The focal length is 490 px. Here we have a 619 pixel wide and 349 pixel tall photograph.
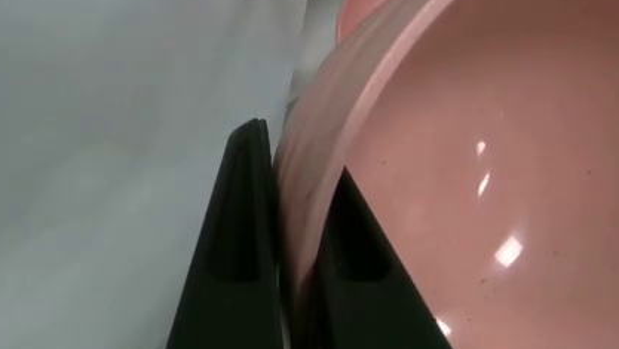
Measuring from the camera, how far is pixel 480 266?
180mm

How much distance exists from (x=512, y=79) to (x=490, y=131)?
0.019m

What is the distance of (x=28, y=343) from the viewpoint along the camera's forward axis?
244 millimetres

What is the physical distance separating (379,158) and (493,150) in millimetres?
43

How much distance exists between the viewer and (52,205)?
18.4 cm

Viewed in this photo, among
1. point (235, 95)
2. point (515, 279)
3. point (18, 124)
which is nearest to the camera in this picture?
point (18, 124)

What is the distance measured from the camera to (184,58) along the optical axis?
19.6 cm

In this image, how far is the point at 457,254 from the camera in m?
0.177

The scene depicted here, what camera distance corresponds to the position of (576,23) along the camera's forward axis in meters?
0.146

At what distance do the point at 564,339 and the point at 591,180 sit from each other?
55 mm

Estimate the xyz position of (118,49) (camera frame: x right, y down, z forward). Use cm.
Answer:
(-6.5, -4.3, 15.8)

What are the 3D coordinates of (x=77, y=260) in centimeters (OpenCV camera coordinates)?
(-11.6, 4.3, 23.0)

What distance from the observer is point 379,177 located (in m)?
0.158

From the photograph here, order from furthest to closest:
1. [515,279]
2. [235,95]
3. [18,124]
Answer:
[235,95]
[515,279]
[18,124]

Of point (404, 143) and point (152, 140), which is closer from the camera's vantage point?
point (404, 143)

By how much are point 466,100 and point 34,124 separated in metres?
0.139

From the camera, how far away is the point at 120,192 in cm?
22.2

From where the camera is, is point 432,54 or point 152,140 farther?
point 152,140

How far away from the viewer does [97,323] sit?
0.303 meters

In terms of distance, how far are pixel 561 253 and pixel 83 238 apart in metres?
0.200

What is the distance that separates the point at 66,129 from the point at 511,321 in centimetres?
17.0

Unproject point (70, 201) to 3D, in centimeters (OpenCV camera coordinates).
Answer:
(-10.0, 1.1, 19.3)

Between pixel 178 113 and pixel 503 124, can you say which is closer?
pixel 503 124
